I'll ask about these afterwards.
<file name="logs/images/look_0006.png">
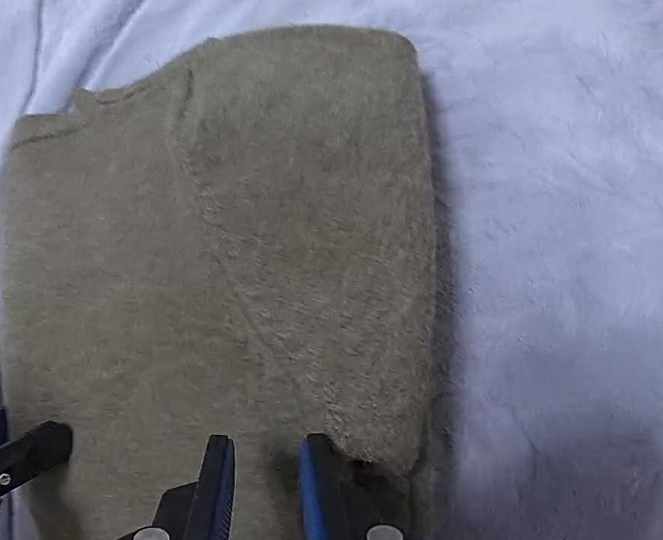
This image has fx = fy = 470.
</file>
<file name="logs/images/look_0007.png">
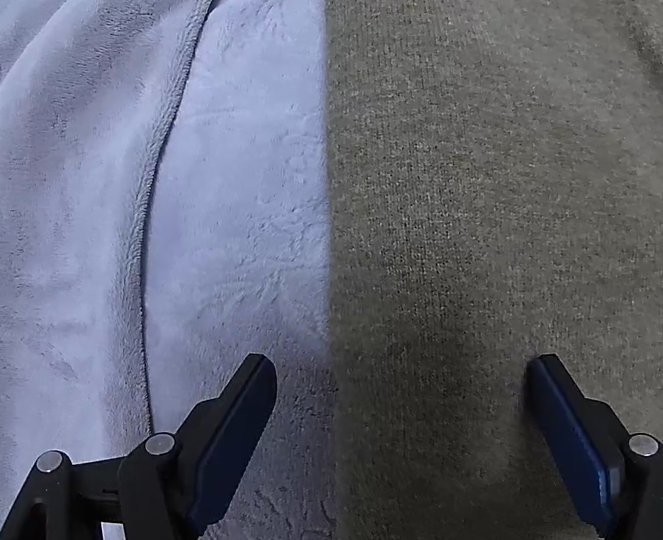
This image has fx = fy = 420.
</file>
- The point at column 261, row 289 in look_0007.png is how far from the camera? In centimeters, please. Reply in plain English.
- The camera depth at the point at column 261, row 289 in look_0007.png is 15.3cm.
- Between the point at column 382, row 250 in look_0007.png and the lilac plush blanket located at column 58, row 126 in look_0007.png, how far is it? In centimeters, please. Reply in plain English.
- Straight-line distance, the lilac plush blanket located at column 58, row 126 in look_0007.png to the point at column 382, row 250 in look_0007.png: 15.7cm.
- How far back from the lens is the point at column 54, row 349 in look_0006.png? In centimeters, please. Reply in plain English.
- The distance from the camera to the point at column 54, row 349 in look_0006.png is 17.4cm.
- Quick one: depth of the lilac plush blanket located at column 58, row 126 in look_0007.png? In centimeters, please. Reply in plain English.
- Measured from the camera, the lilac plush blanket located at column 58, row 126 in look_0007.png is 15.2cm away.
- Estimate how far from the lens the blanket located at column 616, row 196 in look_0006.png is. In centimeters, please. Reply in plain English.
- Judging by eye, the blanket located at column 616, row 196 in look_0006.png is 14.9cm from the camera.
